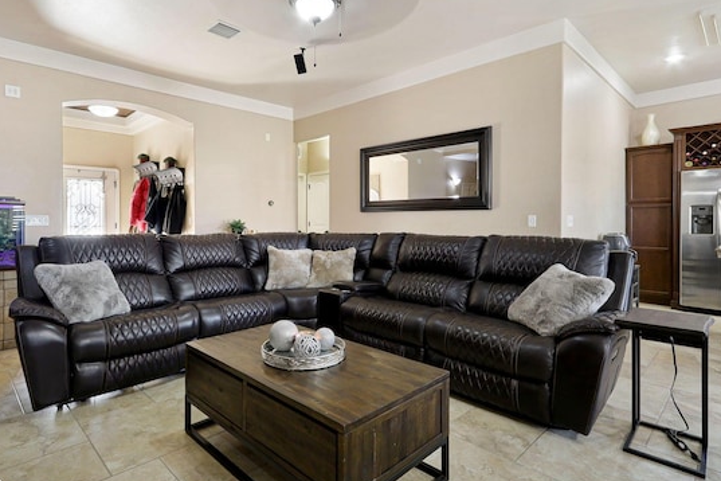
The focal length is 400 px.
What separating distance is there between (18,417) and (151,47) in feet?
11.6

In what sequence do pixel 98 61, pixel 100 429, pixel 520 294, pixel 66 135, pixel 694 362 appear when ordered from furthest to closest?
pixel 66 135, pixel 98 61, pixel 694 362, pixel 520 294, pixel 100 429

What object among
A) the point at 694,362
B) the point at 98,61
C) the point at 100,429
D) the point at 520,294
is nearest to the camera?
the point at 100,429

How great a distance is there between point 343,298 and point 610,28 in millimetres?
3624

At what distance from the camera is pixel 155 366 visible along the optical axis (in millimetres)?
2674

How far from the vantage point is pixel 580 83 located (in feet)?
13.4

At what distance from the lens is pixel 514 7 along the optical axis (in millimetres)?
3423

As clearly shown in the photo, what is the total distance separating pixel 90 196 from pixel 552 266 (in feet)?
25.3

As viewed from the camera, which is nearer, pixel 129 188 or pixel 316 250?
pixel 316 250

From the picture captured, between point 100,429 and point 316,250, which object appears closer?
point 100,429

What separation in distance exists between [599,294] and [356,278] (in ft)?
6.84

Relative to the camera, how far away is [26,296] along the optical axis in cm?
259

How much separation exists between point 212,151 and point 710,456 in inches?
219

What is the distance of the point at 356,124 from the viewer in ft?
18.4

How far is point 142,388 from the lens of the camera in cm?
268

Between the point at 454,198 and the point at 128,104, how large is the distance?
4072 mm

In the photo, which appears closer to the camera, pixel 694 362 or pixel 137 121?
pixel 694 362

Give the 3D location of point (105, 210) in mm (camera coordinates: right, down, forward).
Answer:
(-4857, -578, 7276)

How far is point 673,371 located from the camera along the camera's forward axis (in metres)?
3.16

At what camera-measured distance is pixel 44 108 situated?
3982 mm

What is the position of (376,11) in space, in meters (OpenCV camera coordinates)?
(0.13, -2.00, 3.41)

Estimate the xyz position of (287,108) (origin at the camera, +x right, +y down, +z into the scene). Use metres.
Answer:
(-1.20, -2.17, 6.38)

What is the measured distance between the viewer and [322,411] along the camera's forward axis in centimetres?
140
